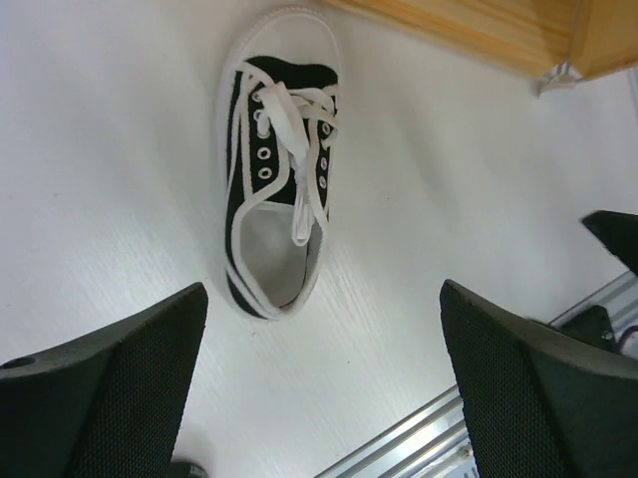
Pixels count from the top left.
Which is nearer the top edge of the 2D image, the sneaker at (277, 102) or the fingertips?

The sneaker at (277, 102) is closer to the top edge than the fingertips.

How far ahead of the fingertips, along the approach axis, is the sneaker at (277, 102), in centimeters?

13.7 cm in the pointing direction.

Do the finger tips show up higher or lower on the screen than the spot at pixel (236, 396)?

The finger tips are higher in the picture.

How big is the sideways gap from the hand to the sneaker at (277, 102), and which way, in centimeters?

Close to 2.7 cm to the left.

